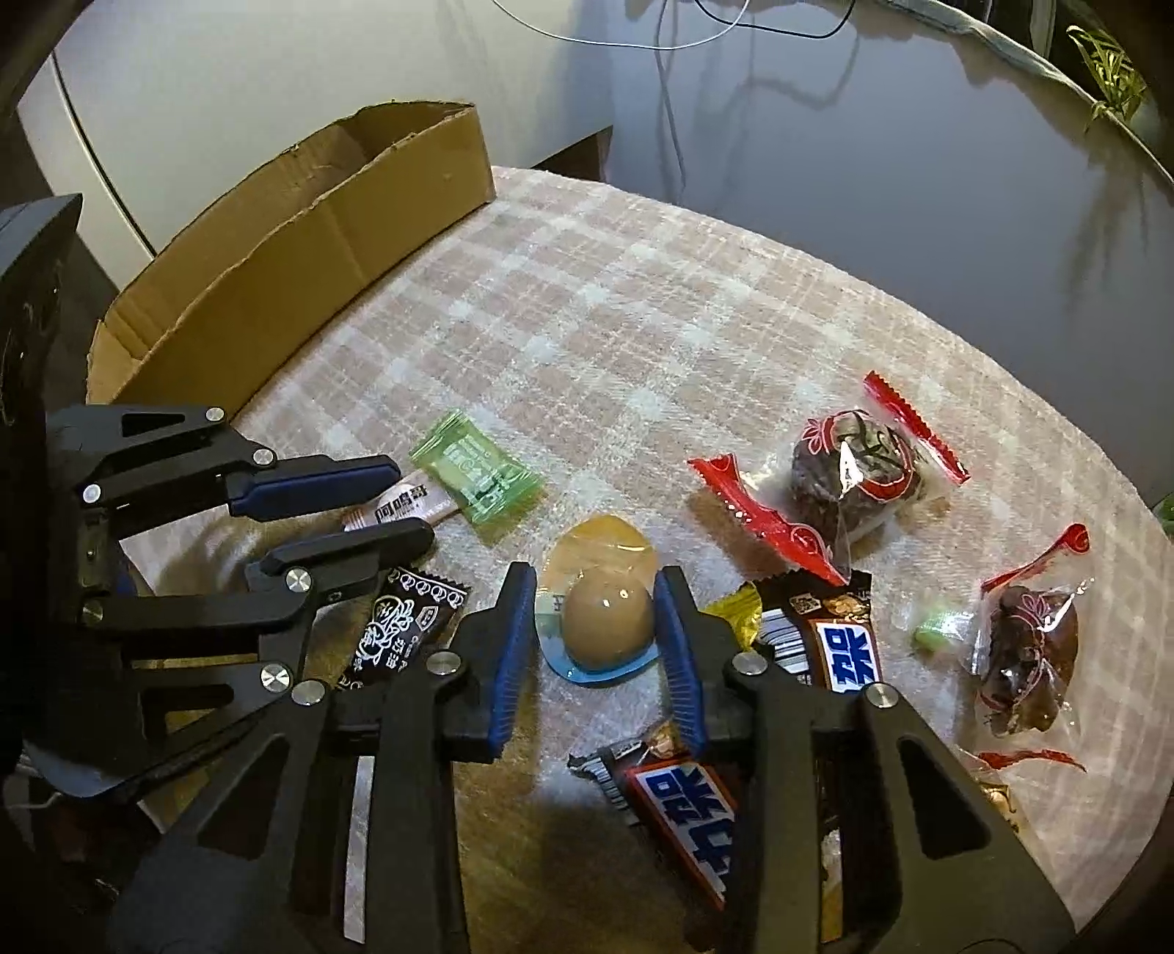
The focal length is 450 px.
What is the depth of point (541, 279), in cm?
19.3
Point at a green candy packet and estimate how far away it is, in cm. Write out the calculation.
Pixel: (486, 481)
Edges: (452, 492), (497, 447)
Size in the image = √((497 − 452)² + (492 − 447)²) = 64 px
Physical size ≈ 2.2 cm
Distance from the camera = focal length × physical size / size in the image = 450 × 2.2 / 64 = 15.5 cm
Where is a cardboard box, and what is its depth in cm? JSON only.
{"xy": [287, 246], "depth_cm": 14.8}
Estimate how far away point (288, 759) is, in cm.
4.7
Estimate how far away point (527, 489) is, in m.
0.142
